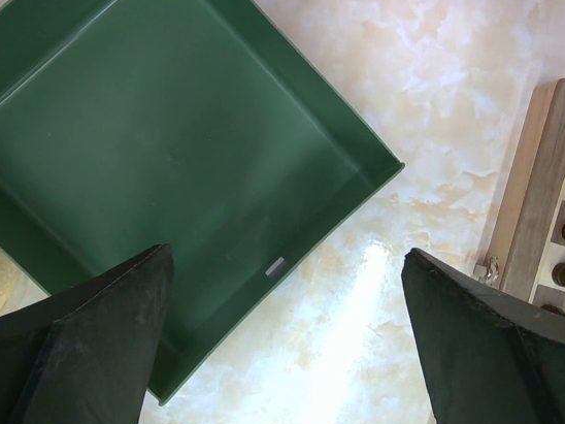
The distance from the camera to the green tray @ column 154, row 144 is 10.3 inches.
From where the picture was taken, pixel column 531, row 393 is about 2.8 inches away.
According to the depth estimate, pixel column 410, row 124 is 11.3 inches from the camera.
